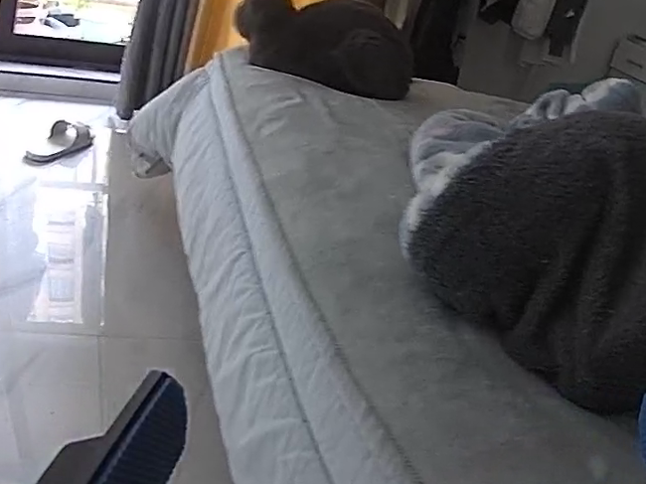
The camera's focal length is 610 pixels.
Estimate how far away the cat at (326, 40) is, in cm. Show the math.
Actual span: about 33.6 cm
Edge pixels: (233, 21), (412, 59)
Span in the image = sqrt((412 - 233)^2 + (59 - 21)^2) = 183 px
Distance = focal length * actual span / span in the image = 610 * 33.6 / 183 = 112.0 cm
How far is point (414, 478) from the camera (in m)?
0.34
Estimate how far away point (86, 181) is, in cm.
136.4
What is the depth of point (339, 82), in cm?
103.3
